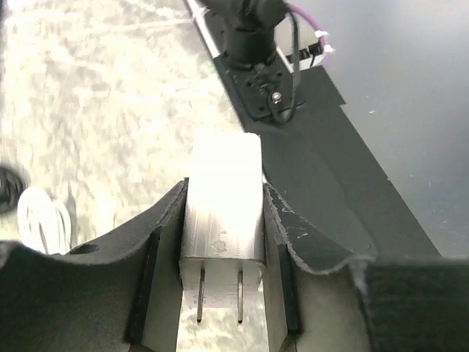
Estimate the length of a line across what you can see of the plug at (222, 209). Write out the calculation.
True size: about 7.3 cm
Edge pixels: (221, 307), (224, 132)
Apparent size = sqrt((224 - 221)^2 + (307 - 132)^2) = 175 px
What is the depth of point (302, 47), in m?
0.43
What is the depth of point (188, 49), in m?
0.45
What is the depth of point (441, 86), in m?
0.40
